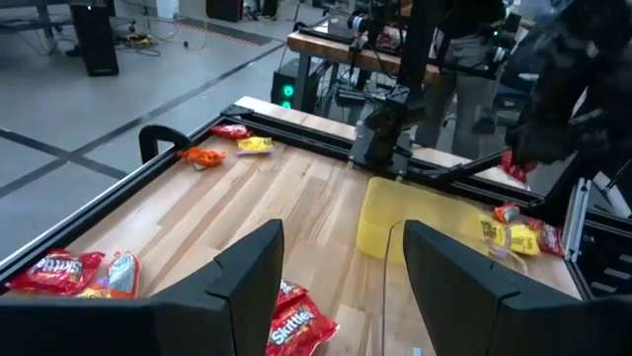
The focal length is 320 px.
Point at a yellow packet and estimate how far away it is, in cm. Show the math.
Pixel: (255, 144)
Edge pixels: (237, 145), (273, 145)
Size in pixels = 273 - 237 = 36 px
True size ≈ 7.5 cm
Depth = focal length × true size / size in pixels = 320 × 7.5 / 36 = 66.7 cm
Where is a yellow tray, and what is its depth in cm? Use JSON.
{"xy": [398, 202], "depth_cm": 52.0}
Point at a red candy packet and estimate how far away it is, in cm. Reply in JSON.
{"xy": [60, 275], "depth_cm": 36.6}
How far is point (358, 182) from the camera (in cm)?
65.8
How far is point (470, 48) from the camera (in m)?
1.639
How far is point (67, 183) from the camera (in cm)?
177.5
